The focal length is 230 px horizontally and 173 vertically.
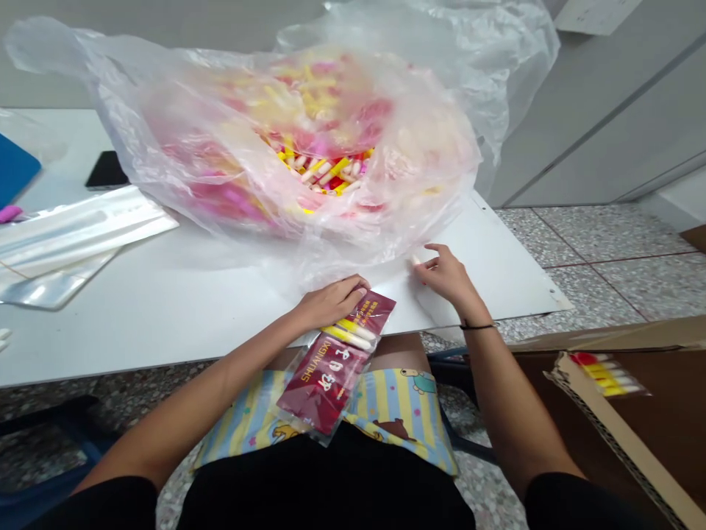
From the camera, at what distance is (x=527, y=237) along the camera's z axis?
1547 millimetres

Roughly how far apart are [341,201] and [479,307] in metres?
0.26

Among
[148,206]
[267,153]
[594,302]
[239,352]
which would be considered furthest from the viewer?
[594,302]

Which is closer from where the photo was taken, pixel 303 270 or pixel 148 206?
pixel 303 270

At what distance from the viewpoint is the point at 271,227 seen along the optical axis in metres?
0.36

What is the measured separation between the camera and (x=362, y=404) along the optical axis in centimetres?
36.9

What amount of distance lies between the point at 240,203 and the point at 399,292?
0.31 meters

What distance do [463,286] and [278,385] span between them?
0.34m

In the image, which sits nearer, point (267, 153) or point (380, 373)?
point (267, 153)

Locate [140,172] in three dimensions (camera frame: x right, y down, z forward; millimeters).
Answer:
(-234, -135, 241)

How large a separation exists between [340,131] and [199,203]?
308 millimetres

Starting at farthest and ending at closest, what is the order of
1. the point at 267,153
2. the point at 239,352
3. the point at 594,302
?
the point at 594,302, the point at 267,153, the point at 239,352

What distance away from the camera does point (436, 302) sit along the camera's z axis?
0.39 m

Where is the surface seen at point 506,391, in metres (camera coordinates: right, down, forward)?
(0.168, 0.184, 0.264)

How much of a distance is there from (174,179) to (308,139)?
9.80 inches

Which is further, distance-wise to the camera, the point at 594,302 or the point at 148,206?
the point at 594,302

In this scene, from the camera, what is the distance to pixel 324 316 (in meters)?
0.29

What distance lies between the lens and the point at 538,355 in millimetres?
381

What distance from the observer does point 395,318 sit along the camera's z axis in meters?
0.36

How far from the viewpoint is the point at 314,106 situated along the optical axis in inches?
17.33

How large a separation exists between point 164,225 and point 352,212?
336 millimetres

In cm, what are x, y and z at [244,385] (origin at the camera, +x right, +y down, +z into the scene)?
(-11.6, 17.0, 24.1)

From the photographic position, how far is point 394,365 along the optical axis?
1.333ft
